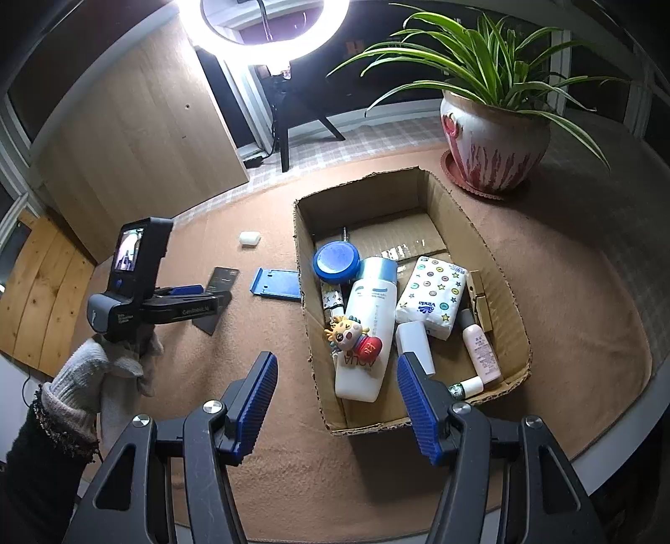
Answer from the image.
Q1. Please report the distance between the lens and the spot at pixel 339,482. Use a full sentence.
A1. Measured from the camera, the spot at pixel 339,482 is 7 in away.

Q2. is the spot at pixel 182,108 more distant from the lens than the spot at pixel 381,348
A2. Yes.

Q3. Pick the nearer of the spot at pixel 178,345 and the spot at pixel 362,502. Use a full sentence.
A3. Depth-wise, of the spot at pixel 178,345 and the spot at pixel 362,502, the nearer is the spot at pixel 362,502.

